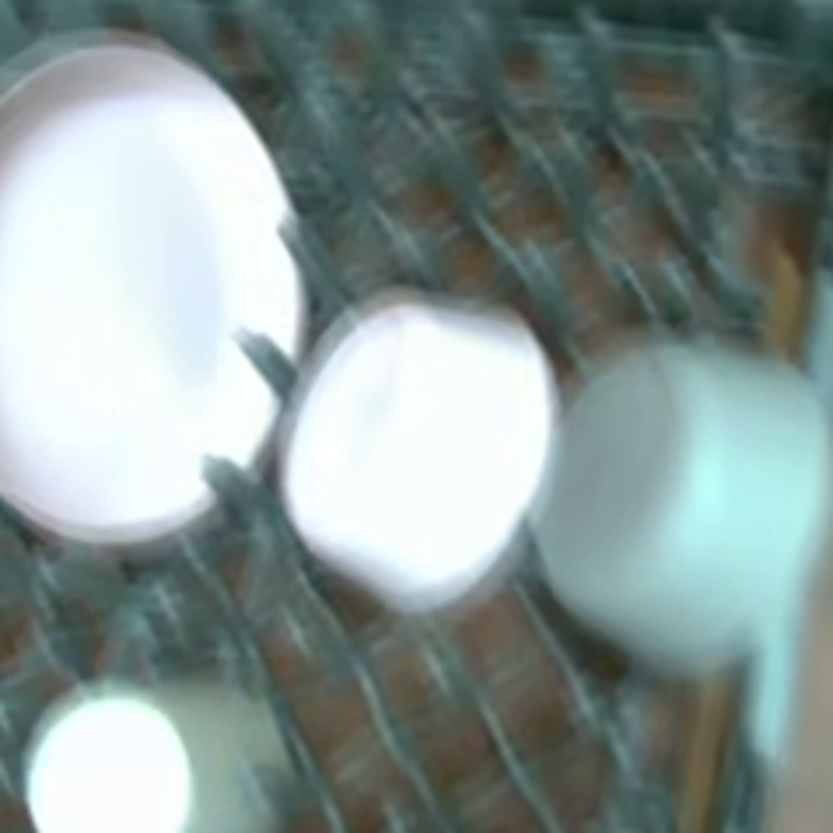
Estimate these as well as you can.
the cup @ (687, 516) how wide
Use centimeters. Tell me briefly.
The breadth of the cup @ (687, 516) is about 9.9 cm.
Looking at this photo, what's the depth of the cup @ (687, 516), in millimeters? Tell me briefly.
The distance from the camera to the cup @ (687, 516) is 352 mm.
